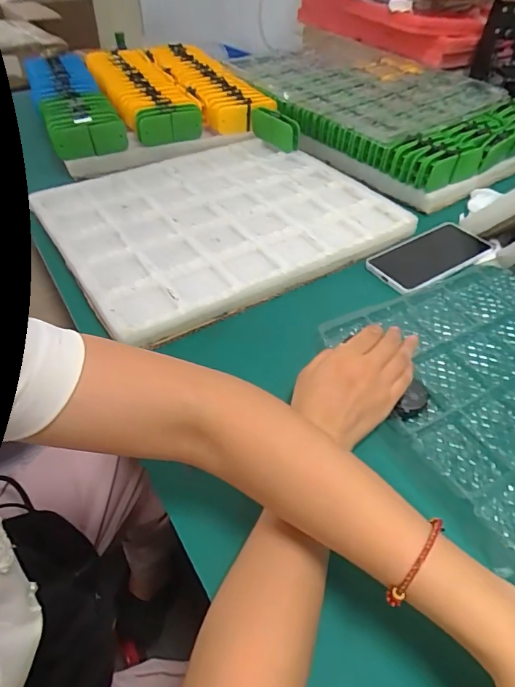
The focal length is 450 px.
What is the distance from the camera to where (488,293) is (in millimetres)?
541

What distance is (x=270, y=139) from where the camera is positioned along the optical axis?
30.85 inches

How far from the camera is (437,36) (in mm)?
908

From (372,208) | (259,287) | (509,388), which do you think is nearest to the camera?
(509,388)

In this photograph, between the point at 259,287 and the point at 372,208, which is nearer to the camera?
the point at 259,287

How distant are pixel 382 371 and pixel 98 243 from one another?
38.2cm

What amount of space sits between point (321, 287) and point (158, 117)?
1.339ft

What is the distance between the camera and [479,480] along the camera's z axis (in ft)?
1.24

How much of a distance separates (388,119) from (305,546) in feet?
2.20

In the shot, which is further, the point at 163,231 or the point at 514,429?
the point at 163,231

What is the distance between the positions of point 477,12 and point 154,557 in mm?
1247

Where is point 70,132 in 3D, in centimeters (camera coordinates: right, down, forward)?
(-28.3, -32.0, 68.3)

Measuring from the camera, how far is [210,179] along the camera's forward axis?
0.69 metres

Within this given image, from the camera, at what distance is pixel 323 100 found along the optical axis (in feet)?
2.53

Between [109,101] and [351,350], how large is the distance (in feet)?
2.21

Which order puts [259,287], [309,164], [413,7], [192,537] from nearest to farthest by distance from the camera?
[192,537] → [259,287] → [309,164] → [413,7]

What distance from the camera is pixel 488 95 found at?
2.515 ft

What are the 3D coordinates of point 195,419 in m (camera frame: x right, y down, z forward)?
(-0.036, 0.044, 0.262)

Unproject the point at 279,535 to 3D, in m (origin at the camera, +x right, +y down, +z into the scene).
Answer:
(0.015, 0.126, 0.297)

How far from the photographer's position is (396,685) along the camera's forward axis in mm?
283

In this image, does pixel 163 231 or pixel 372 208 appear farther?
pixel 372 208

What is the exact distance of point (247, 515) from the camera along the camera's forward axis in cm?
33.6

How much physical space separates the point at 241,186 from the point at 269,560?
52.8cm
